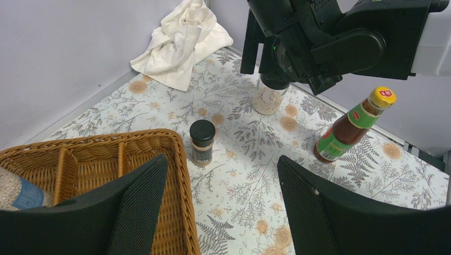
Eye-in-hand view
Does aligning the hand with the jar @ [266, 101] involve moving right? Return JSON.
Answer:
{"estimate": true}
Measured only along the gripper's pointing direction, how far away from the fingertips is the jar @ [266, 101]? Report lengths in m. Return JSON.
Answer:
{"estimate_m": 0.277}
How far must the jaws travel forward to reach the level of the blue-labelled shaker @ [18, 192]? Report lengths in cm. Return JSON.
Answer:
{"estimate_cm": 4.0}
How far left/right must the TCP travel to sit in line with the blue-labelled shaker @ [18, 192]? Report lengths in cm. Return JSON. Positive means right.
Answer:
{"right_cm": -25.7}
